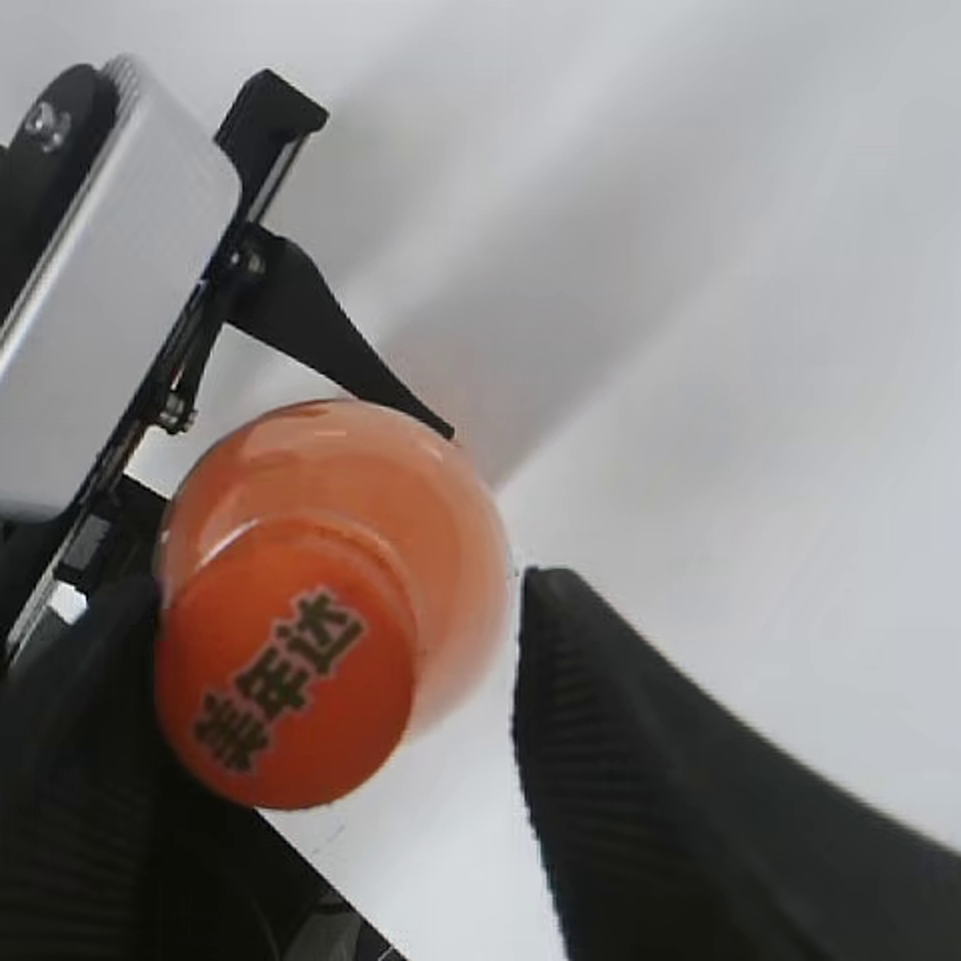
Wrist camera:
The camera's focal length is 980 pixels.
In the wrist view, how should the gripper be shifted to sit in line with the bottle?
Answer: left: 0.001 m, then up: 0.016 m
how much to nudge the hand left or right for the orange cap
Answer: left: 0.006 m
